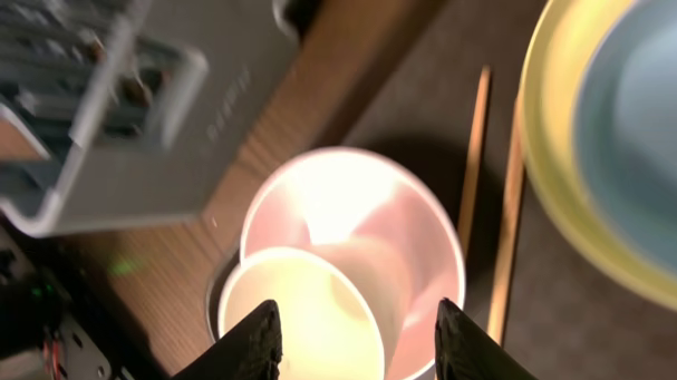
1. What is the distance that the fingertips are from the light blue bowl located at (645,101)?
6.7 in.
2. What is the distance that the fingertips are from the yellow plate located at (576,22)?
6.6 in.
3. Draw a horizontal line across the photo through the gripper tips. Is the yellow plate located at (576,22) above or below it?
Above.
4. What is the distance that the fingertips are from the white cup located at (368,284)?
1.8 in.
